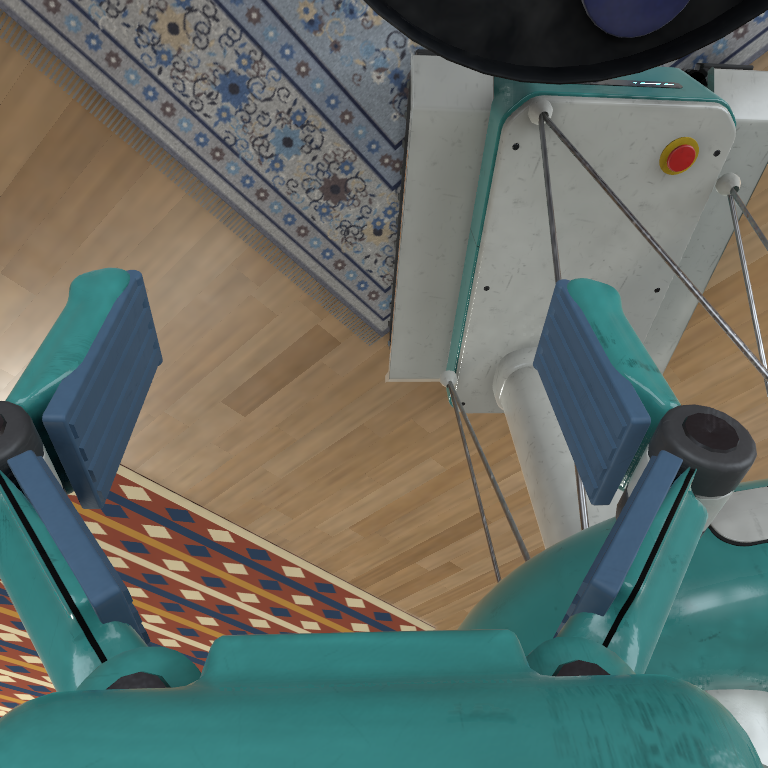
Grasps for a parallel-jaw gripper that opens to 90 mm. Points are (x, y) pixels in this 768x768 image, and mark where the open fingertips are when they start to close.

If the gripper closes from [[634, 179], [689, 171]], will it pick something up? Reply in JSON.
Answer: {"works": false, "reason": "slips"}

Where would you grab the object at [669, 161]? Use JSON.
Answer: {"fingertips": [[660, 173], [698, 137]]}

